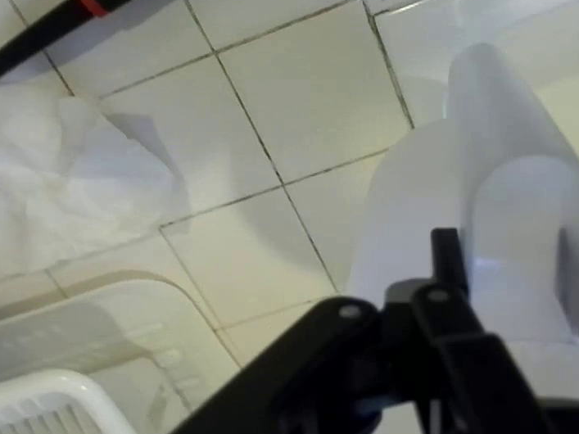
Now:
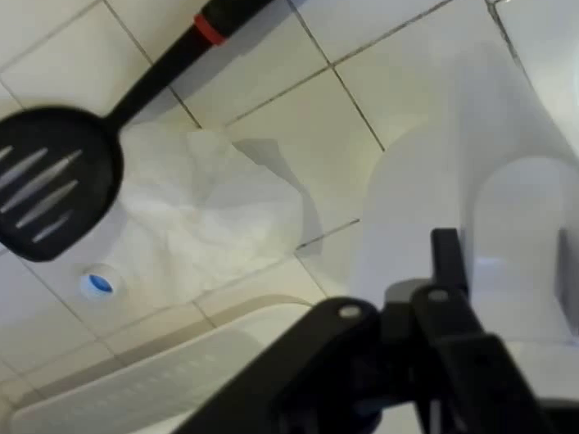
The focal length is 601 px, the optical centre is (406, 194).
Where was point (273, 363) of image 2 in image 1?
on the gripper
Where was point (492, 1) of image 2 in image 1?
[372, 13]
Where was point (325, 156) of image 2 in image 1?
[201, 139]
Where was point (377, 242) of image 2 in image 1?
[246, 228]
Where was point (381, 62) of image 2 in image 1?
[263, 56]
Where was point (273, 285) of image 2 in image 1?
[136, 261]
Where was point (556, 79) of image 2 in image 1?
[424, 93]
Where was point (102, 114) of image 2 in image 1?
out of view
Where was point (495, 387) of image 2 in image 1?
on the gripper
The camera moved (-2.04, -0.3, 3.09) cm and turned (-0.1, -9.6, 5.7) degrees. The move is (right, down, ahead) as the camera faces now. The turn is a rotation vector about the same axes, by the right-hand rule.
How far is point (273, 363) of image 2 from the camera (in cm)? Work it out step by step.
In image 1: it moves with the camera, so can't triangulate
Depth by eye ~ 10.3 cm
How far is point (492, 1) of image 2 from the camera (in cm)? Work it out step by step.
In image 1: (372, 13)
Lens distortion: small
With the camera's turn undone = (372, 13) rotated by (0.1, 9.6, -5.7) degrees = (455, 11)
Parallax in x = 455 - 492 = -37 px
Pixels from centre = 455 - 406 = 49 px
Depth = (focal length * move right - pixels from centre * move ahead) / parallax = (601 * (-2.04) - 49 * 3.09) / (-37) = (-1226.04 - 151.41) / (-37) = -1377.45 / (-37) = 37.2 cm
